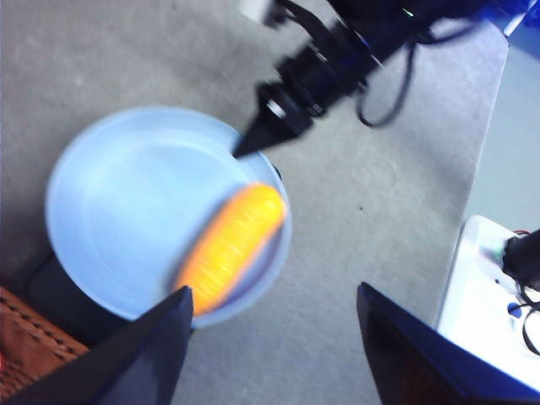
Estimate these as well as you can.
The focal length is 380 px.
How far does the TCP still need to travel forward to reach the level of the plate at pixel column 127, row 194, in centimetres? around 25.0 cm
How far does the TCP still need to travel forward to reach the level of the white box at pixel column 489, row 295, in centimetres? around 28.8 cm
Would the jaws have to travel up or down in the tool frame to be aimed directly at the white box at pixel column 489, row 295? down
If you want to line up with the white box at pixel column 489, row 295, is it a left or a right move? right
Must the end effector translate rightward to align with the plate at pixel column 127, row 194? no
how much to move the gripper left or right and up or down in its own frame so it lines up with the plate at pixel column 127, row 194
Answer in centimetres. left: 14.6 cm, then down: 5.3 cm
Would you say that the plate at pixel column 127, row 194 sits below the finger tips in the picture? no
